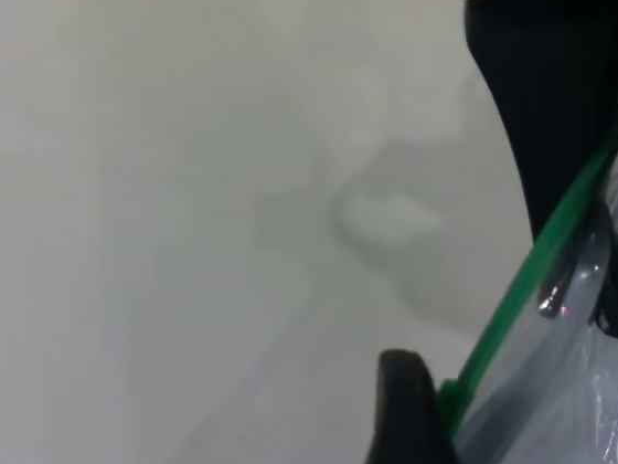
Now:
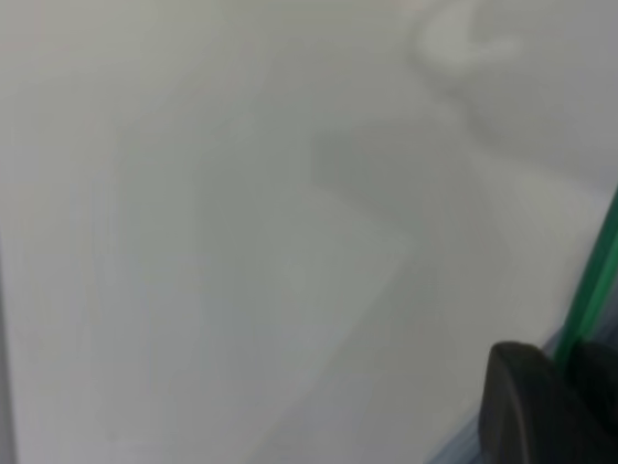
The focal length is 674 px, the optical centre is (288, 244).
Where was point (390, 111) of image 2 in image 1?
[282, 257]
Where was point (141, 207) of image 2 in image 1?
[40, 344]
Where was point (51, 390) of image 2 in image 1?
out of view
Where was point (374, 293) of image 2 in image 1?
[268, 434]
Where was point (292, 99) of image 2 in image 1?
[192, 243]
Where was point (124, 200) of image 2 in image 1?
[22, 337]
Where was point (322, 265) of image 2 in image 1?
[219, 406]
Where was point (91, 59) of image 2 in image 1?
out of view
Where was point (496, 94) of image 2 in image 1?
[375, 246]
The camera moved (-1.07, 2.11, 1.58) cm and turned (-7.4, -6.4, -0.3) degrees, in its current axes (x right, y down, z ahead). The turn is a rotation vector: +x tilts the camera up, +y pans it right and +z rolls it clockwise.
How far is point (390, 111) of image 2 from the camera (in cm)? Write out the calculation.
Match in image 1: (282, 257)
Lens distortion: small
With the camera's turn undone = (282, 257) rotated by (7.4, 6.4, 0.3) degrees = (358, 170)
Disparity in y = 170 - 111 = 59 px
Pixels from centre = 170 - 244 = -74 px
Depth = (focal length · move down - pixels from centre · move ahead) / disparity = (674 · 2.11 - (-74) · 1.58) / 59 = (1422.14 - (-116.92)) / 59 = 1539.06 / 59 = 26.1 cm
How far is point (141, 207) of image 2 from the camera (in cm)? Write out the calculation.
Match in image 1: (40, 344)
Lens distortion: small
With the camera's turn undone = (40, 344) rotated by (7.4, 6.4, 0.3) degrees = (124, 253)
Disparity in y = 253 - 207 = 46 px
Pixels from centre = 253 - 244 = 9 px
Depth = (focal length · move down - pixels from centre · move ahead) / disparity = (674 · 2.11 - 9 · 1.58) / 46 = (1422.14 - 14.22) / 46 = 1407.92 / 46 = 30.6 cm
